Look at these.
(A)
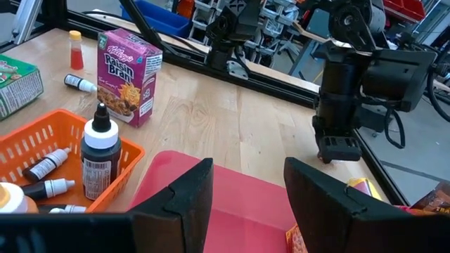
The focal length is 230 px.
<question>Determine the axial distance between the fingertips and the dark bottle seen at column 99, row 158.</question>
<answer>8.5 cm</answer>
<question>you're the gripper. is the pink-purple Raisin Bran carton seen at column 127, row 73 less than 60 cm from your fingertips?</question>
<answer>yes</answer>
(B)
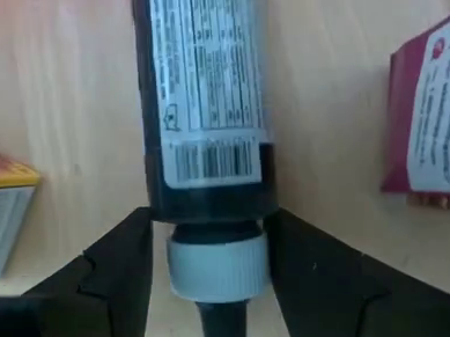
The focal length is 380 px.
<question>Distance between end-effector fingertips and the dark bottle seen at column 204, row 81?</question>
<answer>4.2 cm</answer>
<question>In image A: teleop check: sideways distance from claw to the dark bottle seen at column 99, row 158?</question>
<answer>12.6 cm left</answer>
